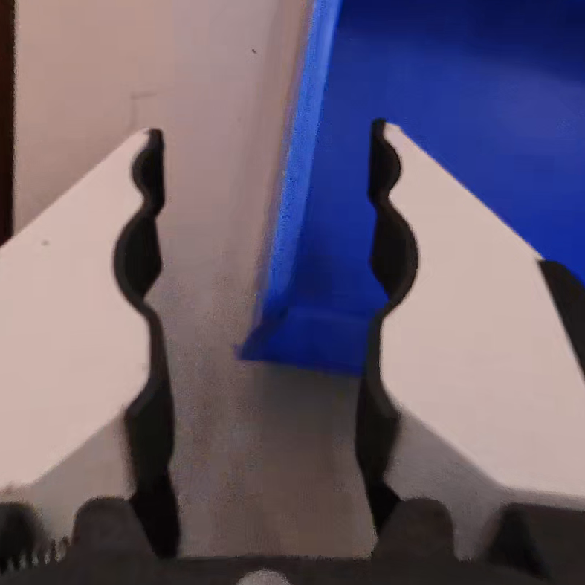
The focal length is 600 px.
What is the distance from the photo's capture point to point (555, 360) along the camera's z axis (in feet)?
0.26

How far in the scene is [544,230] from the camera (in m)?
0.21

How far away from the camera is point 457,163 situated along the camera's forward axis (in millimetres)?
206

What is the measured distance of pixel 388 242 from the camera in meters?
0.10

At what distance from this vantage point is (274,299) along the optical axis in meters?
0.13

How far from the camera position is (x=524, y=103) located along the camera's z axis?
0.693ft

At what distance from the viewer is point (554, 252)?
0.22m
